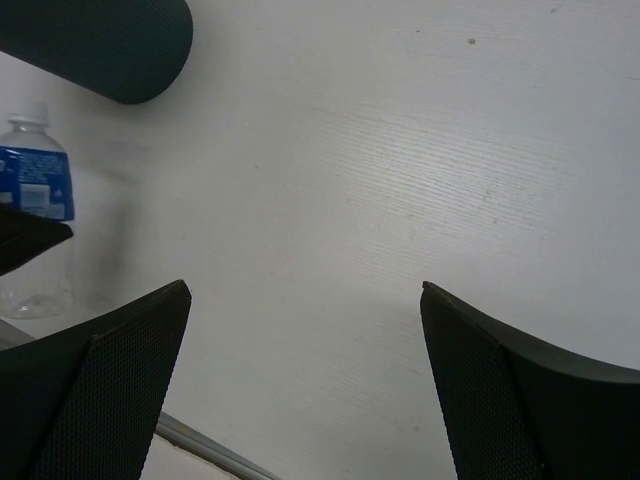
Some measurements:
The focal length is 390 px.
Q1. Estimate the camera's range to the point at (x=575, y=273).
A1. From where the picture was taken, the point at (x=575, y=273) is about 33.6 cm away.

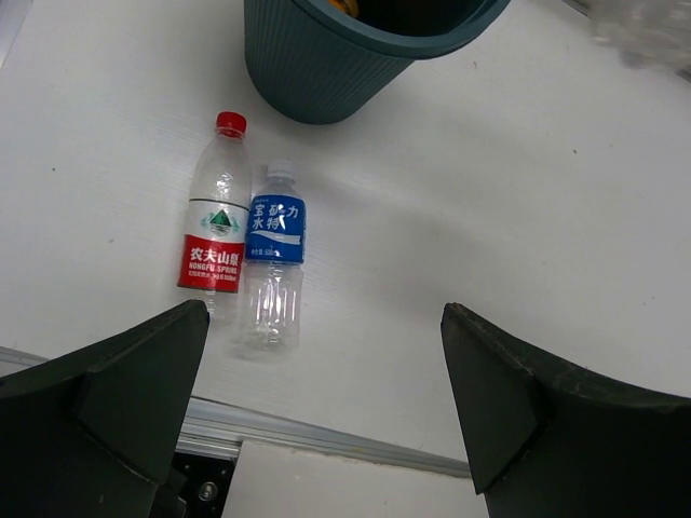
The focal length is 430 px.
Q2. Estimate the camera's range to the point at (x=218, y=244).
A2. From where the picture was taken, the point at (x=218, y=244) is about 42.4 cm away.

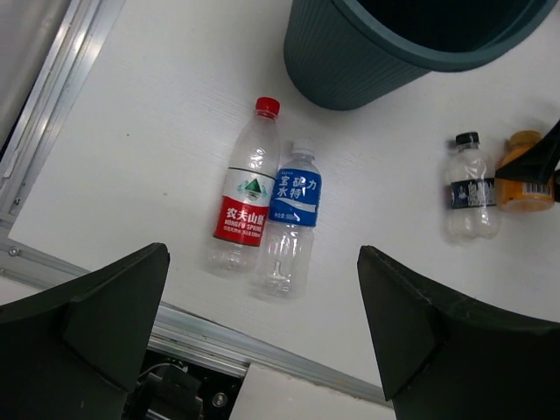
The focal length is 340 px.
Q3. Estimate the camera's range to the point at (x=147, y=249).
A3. From where the picture was taken, the point at (x=147, y=249) is about 13.5 cm away.

